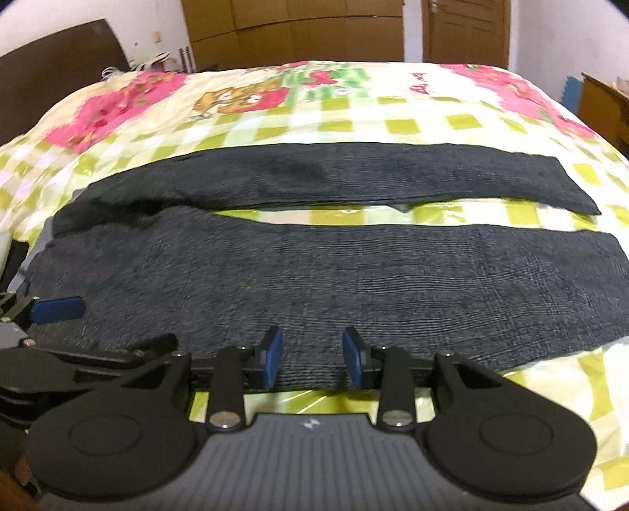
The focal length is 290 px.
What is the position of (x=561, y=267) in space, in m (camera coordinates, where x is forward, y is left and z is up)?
(0.205, -0.238, -0.002)

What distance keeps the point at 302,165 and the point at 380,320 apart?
0.669 ft

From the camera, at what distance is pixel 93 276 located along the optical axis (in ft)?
0.894

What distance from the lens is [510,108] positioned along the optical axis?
51.4cm

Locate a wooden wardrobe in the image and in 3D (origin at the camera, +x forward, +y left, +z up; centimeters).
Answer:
(295, 31), at (163.7, 12.4, 172.4)

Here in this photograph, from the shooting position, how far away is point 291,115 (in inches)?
19.97

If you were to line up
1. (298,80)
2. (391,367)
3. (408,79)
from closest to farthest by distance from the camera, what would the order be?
(391,367)
(408,79)
(298,80)

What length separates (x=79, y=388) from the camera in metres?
0.076

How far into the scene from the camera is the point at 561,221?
25.5 centimetres

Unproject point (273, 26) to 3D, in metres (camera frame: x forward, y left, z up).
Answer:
(1.610, 0.287, 1.773)

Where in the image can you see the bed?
(393,125)

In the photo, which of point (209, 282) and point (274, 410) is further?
point (209, 282)

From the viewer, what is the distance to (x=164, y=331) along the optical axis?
0.722 ft

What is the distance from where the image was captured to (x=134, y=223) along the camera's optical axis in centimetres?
31.6

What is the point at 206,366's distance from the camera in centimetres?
8.4

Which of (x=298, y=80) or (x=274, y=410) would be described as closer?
(x=274, y=410)

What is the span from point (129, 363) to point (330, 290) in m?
0.163

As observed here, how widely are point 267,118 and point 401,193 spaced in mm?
348

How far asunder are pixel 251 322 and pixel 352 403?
0.098 metres

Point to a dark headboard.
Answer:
[59,90]
